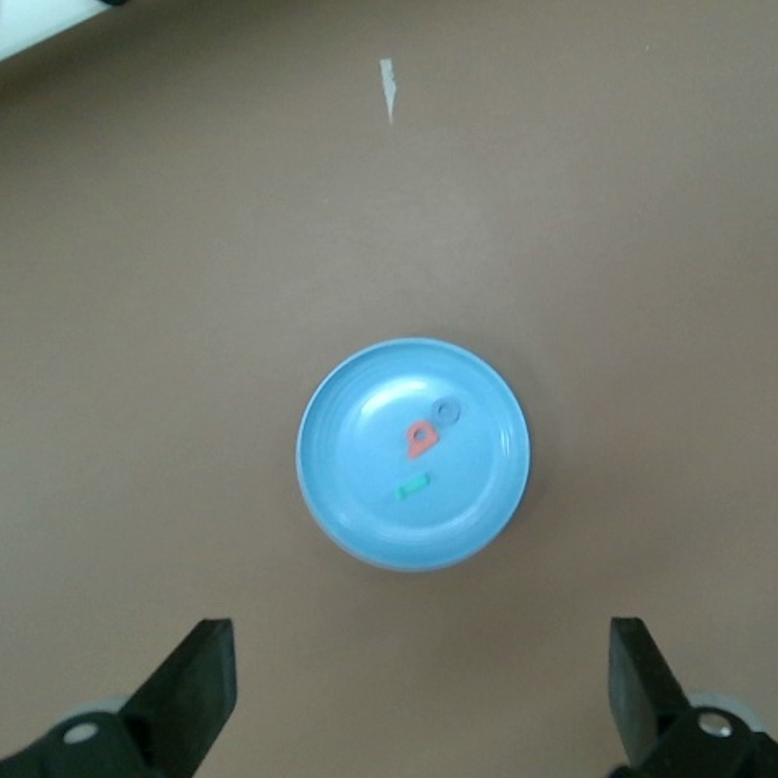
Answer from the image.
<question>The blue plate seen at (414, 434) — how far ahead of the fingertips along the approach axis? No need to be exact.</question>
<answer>Approx. 39 centimeters</answer>
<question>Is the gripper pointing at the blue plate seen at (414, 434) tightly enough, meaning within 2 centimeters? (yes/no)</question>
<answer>No</answer>
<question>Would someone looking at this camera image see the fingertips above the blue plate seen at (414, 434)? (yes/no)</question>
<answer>No</answer>
